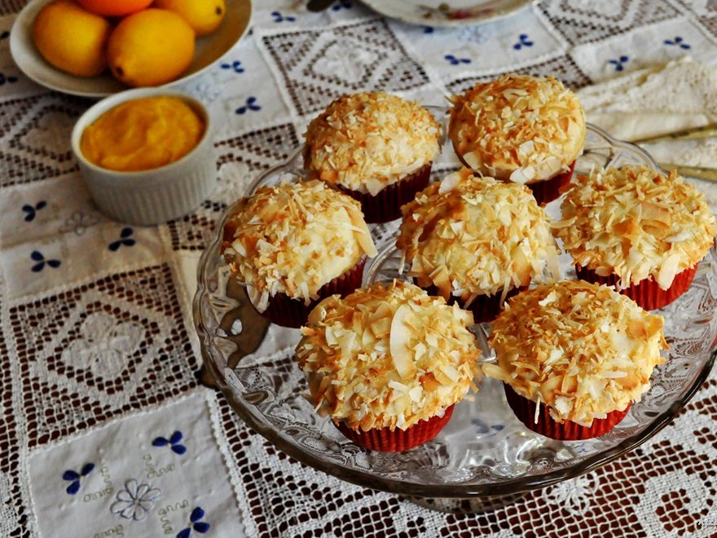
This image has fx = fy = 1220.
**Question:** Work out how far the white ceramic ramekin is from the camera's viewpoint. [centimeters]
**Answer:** 77 centimeters

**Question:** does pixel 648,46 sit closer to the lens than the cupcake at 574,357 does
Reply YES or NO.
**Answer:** NO

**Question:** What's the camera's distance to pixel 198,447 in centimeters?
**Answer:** 69 centimeters

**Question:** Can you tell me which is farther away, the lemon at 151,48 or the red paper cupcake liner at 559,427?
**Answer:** the lemon

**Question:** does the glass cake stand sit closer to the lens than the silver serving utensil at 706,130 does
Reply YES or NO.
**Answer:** YES

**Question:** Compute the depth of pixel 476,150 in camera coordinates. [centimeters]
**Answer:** 71 centimeters

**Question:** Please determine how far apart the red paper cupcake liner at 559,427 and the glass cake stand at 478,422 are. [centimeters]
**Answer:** 5 centimeters

